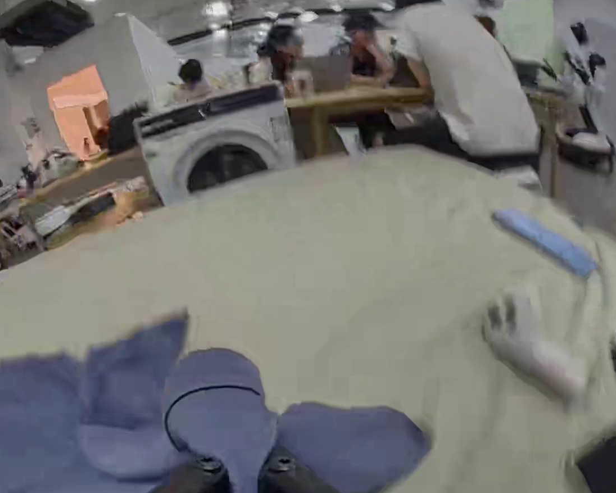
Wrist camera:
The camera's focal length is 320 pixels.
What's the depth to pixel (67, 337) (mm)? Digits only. 369
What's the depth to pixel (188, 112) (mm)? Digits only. 1122
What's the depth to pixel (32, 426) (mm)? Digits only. 184
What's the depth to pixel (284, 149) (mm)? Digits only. 1293
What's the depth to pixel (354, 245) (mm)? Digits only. 476
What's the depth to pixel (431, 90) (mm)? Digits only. 1206
